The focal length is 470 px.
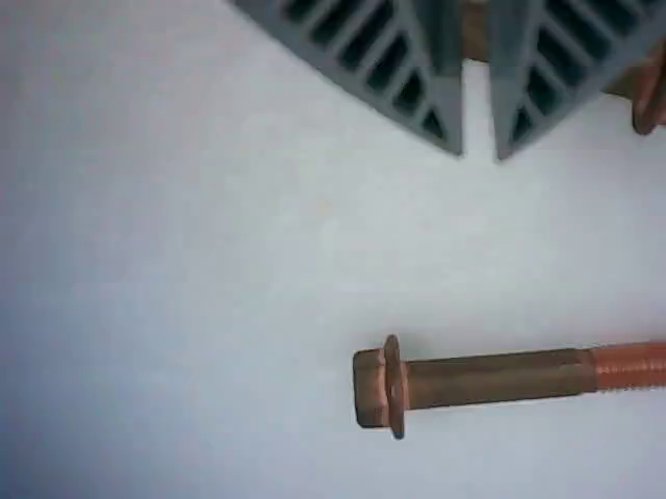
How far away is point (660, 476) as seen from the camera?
0.174m

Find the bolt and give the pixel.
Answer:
[489,379]
